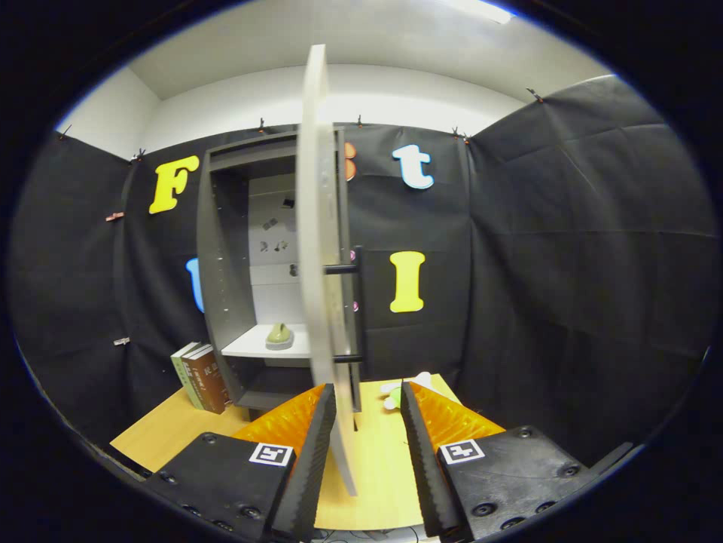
**Question:** Find a white shelf. Give the pixel, then the depth in mm.
**Answer:** x=257, y=345, 604 millimeters

**Question:** What's the distance from my viewpoint to the wooden table at x=377, y=452? (Unit: mm)
**Answer:** 470 millimeters

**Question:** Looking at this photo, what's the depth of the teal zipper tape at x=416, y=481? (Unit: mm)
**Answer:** no teal zipper tape in this image

